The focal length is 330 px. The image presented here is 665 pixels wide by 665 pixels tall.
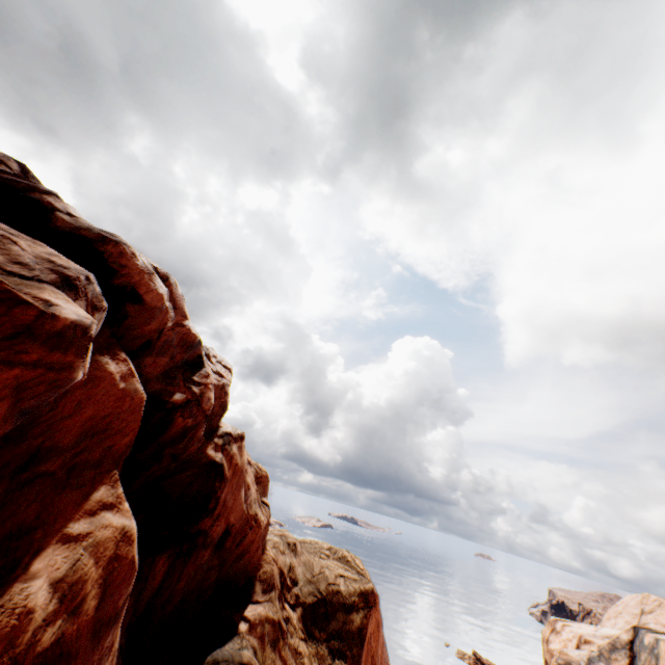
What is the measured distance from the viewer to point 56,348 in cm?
430

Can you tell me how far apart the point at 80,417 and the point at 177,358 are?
189 inches

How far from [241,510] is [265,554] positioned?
3698 millimetres

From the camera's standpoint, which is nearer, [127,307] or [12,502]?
[12,502]

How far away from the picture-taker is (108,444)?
716 cm

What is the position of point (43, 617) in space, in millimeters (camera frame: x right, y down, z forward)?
(-4083, 4024, 4691)

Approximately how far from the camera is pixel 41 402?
4.60 meters

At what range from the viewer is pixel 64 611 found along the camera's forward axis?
5.05 m

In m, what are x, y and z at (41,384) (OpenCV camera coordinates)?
(-3.79, 0.68, 4.32)

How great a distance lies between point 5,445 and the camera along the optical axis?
5176 millimetres

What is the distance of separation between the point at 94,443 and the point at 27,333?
386 cm

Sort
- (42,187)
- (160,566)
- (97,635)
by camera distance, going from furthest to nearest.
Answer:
(160,566)
(42,187)
(97,635)

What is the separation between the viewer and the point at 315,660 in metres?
14.1

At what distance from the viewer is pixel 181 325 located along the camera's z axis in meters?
10.5

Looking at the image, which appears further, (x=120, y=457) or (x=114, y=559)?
(x=120, y=457)

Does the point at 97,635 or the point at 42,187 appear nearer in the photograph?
the point at 97,635

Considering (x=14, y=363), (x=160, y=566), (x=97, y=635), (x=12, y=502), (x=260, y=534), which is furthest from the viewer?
(x=260, y=534)

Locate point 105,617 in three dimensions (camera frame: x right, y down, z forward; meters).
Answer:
(-4.03, 5.06, 5.90)

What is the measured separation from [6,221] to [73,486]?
17.1 ft

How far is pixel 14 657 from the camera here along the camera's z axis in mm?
4199

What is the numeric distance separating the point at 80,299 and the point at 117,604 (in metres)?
5.70

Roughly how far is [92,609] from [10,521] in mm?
1998

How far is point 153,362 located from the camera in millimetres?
9852
